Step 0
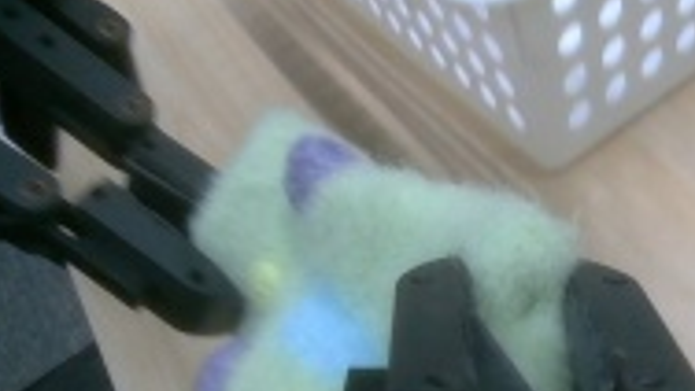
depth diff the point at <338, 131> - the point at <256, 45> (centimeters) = -5.1
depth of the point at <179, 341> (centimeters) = 27.7
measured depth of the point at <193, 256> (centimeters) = 17.7
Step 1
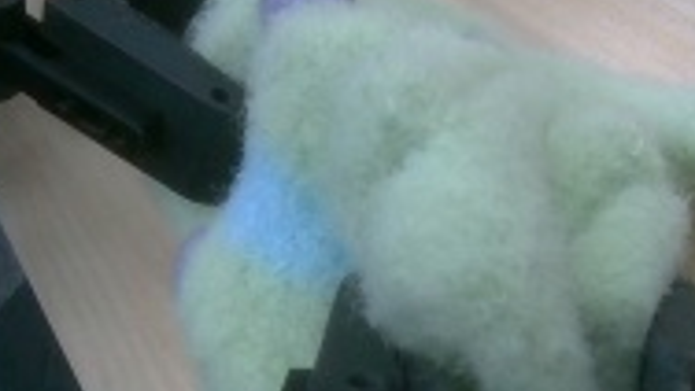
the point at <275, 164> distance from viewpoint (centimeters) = 9.5
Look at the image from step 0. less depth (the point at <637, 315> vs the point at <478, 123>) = point at <637, 315>
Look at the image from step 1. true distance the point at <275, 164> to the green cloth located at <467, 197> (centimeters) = 2.6
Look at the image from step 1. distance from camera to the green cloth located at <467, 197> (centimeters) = 7.8
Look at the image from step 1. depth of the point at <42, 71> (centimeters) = 13.1
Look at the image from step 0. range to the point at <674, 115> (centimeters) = 26.3
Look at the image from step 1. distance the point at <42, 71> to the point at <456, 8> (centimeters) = 8.6
